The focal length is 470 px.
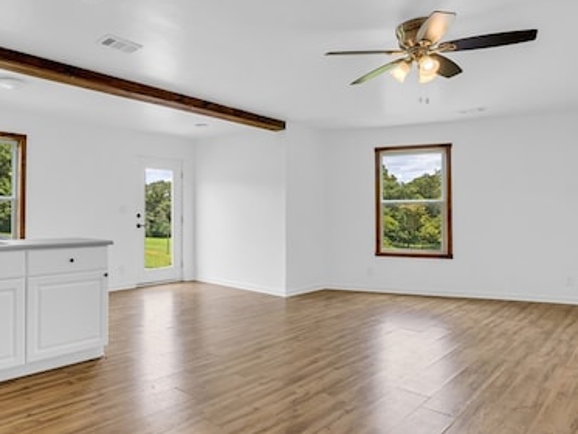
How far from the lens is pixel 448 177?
692cm

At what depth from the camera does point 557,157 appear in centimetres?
643

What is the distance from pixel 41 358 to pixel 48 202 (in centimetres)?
316

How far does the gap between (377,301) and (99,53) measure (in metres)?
4.63

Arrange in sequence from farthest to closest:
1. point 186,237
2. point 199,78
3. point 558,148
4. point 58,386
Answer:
point 186,237 > point 558,148 > point 199,78 > point 58,386

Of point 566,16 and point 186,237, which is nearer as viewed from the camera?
point 566,16

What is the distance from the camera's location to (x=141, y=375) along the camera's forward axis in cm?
322

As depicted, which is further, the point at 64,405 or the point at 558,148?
the point at 558,148

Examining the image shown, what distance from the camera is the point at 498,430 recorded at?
2.73 metres

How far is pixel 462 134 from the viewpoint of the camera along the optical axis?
682 centimetres

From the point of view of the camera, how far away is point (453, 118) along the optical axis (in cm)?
661

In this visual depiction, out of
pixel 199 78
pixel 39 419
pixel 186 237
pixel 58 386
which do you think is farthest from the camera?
pixel 186 237

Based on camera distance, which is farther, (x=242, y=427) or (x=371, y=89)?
(x=371, y=89)

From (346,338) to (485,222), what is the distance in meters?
3.25

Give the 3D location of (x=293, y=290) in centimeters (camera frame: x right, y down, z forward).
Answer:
(3, 103, 669)

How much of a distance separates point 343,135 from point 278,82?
3035 millimetres

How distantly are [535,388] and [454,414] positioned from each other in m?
0.84

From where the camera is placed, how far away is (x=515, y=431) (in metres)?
2.72

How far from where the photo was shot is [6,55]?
3218mm

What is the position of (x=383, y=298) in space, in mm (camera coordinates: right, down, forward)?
(1236, 1098, 6678)

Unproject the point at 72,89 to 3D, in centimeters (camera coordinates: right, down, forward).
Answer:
(-219, -129, 438)

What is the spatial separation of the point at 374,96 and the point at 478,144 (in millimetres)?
2270

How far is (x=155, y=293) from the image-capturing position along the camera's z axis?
6.42 metres
